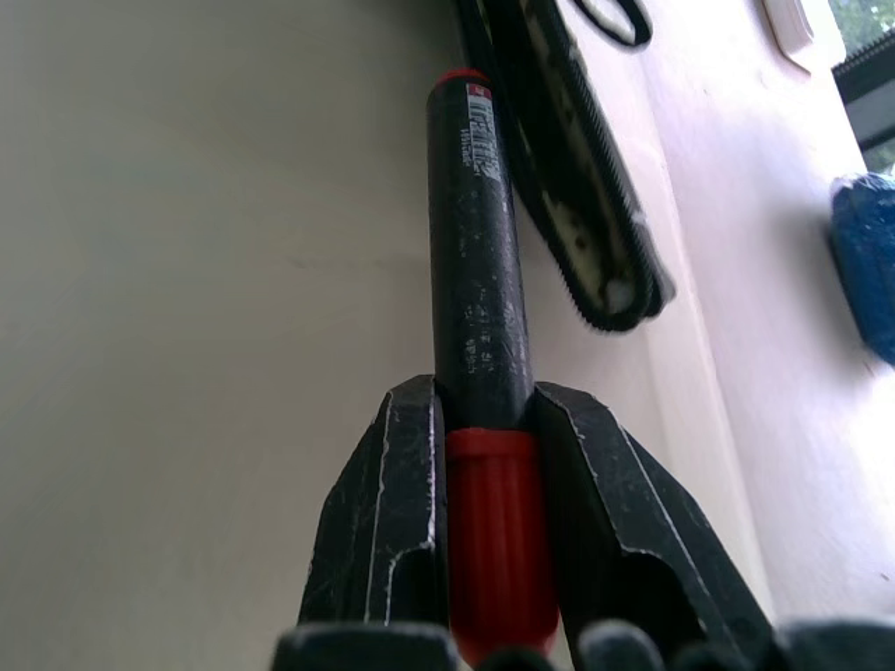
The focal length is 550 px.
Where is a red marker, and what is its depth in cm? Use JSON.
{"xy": [477, 278], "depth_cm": 10.1}
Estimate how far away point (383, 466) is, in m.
0.068
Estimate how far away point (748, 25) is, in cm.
49.1
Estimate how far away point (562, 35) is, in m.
0.152
